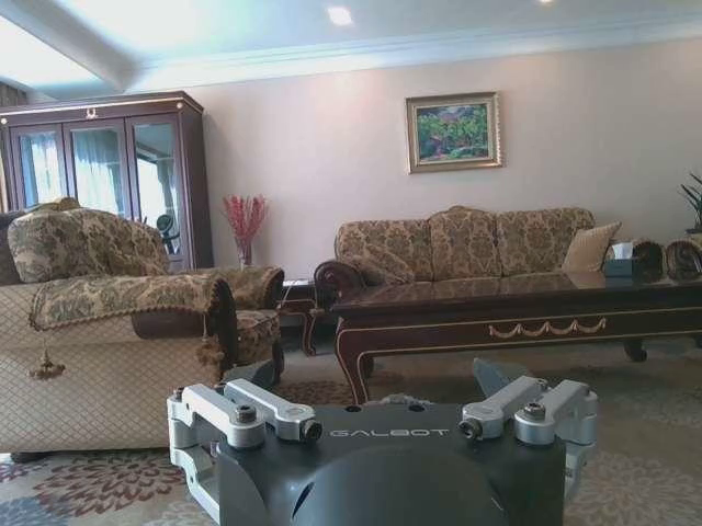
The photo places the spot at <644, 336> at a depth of 1.6 meters.
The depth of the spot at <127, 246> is 2.0 meters.
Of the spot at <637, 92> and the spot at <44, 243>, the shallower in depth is the spot at <44, 243>.
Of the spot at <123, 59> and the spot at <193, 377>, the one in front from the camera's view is the spot at <193, 377>.
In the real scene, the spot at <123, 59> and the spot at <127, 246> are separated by 2.4 meters, point to point.
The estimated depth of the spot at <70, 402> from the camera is 1.5 meters.
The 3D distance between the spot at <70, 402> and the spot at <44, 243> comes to 0.6 meters.
